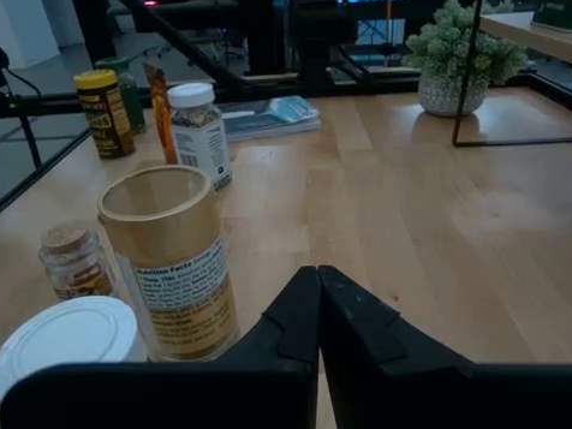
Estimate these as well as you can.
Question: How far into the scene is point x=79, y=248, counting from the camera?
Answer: 265 millimetres

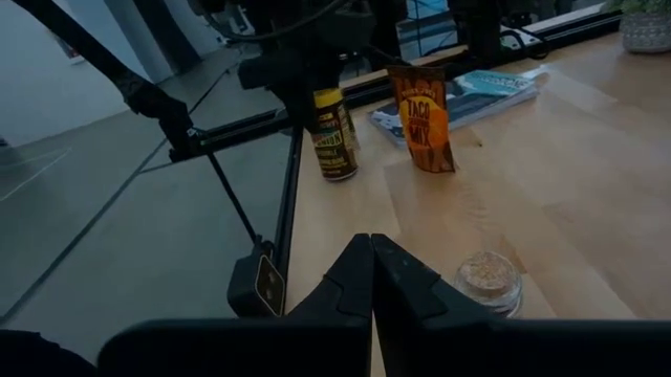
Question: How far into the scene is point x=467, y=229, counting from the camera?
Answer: 319 millimetres

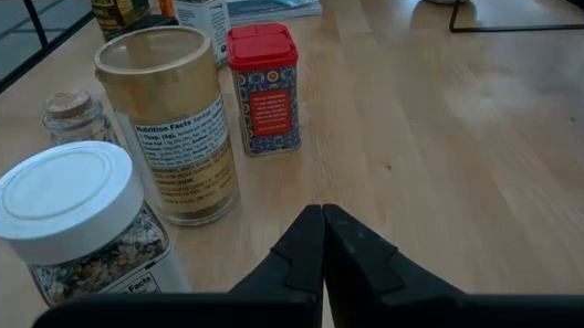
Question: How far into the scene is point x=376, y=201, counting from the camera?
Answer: 248 millimetres

